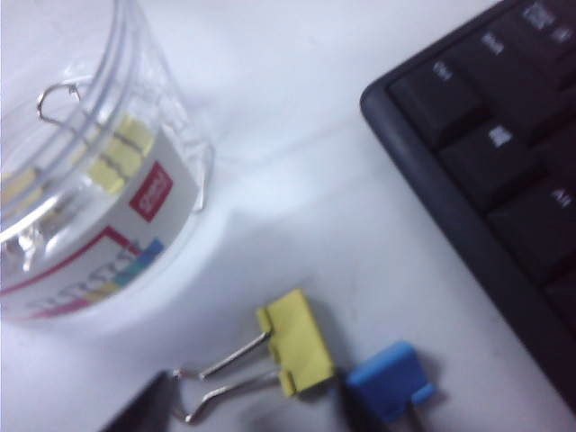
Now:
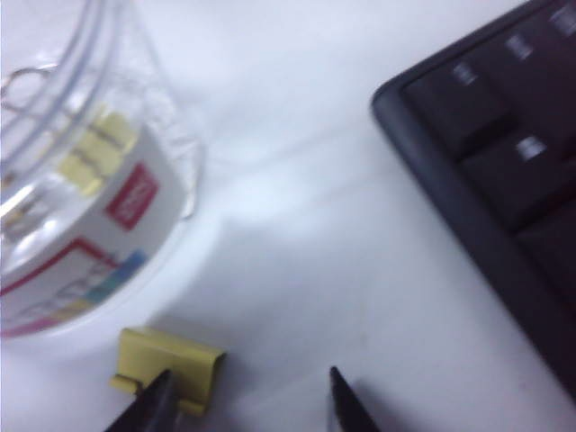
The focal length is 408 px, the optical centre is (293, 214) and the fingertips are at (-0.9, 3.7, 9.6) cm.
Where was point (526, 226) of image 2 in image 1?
[495, 207]
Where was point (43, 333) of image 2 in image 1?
[75, 314]
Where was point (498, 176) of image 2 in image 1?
[470, 163]
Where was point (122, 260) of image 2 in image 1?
[144, 248]
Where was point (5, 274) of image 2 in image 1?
[43, 261]
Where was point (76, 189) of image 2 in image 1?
[103, 189]
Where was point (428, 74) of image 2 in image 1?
[410, 73]
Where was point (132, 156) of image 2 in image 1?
[151, 156]
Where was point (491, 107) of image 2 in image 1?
[465, 101]
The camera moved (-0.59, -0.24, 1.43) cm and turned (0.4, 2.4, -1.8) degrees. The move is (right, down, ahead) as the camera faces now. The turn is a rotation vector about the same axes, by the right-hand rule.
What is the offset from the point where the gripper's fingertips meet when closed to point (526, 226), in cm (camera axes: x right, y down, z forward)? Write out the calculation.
Same point in image 1: (495, 207)
Lens distortion: small
Corrected for the turn = (495, 207) rotated by (-0.4, -2.4, 1.8) degrees = (474, 216)
Shift in x = 474 - 526 = -52 px
Pixels from centre = 474 - 293 = 181 px
Depth = (focal length · move right - pixels from centre · move ahead) / shift = (408 · (-0.59) - 181 · 1.43) / (-52) = (-240.72 - 258.83) / (-52) = -499.55 / (-52) = 9.6 cm
Right of the camera = (x - centre x) · depth / focal length = (526 - 293) · 9.6 / 408 = 5.5 cm
Down from the camera = (y - centre y) · depth / focal length = (226 - 214) · 9.6 / 408 = 0.3 cm
From the fingertips = (right, down, depth) - fingertips = (5.5, 0.3, 9.6) - (-0.9, 3.7, 9.6) = (6.4, -3.4, 0.0) cm
Would the fingertips close on that exact spot? no
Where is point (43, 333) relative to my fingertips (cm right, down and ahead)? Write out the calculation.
Same point in image 1: (75, 314)
Lens distortion: small
Corrected for the turn = (75, 314) rotated by (-0.4, -2.4, 1.8) degrees = (49, 312)
Shift in y = 312 - 333 = -21 px
Pixels from centre = 312 - 214 = 98 px
Depth = (focal length · move down - pixels from centre · move ahead) / shift = (408 · (-0.24) - 98 · 1.43) / (-21) = (-97.92 - 140.14) / (-21) = -238.06 / (-21) = 11.3 cm
Right of the camera = (x - centre x) · depth / focal length = (43 - 293) · 11.3 / 408 = -6.9 cm
Down from the camera = (y - centre y) · depth / focal length = (333 - 214) · 11.3 / 408 = 3.3 cm
From the fingertips = (right, down, depth) - fingertips = (-6.9, 3.3, 11.3) - (-0.9, 3.7, 9.6) = (-6.0, -0.4, 1.7) cm
Would the fingertips close on that exact spot? no
